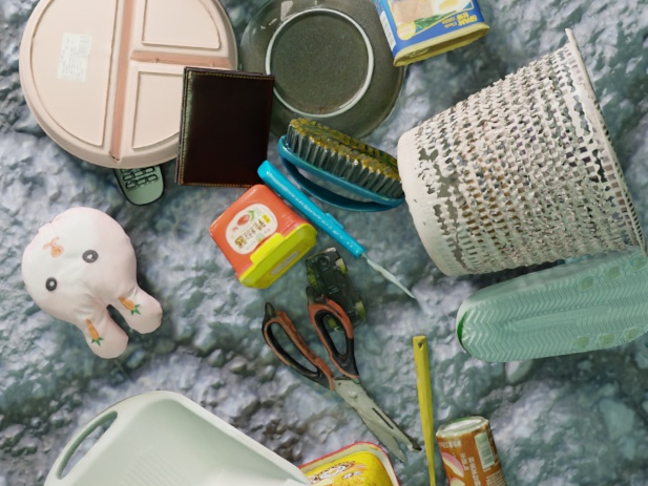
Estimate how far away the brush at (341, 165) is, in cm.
99.9
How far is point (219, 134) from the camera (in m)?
0.984
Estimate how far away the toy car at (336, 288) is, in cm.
101.3
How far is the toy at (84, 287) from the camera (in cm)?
102.1
